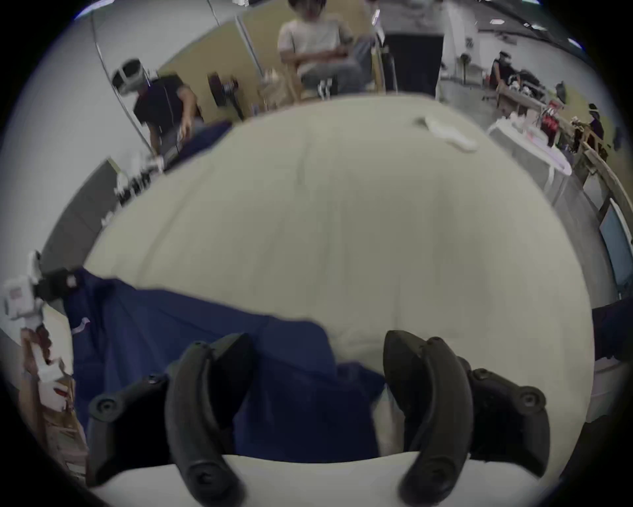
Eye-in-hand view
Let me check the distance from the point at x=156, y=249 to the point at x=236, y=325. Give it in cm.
24.4 cm

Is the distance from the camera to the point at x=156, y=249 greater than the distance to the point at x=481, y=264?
yes

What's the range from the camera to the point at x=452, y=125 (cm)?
23.3 cm

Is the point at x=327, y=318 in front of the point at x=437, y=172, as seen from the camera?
yes

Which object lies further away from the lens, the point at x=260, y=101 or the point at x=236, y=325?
the point at x=260, y=101

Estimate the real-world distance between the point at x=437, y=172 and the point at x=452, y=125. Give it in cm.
20.0 cm

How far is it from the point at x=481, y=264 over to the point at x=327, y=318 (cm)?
11.9 cm

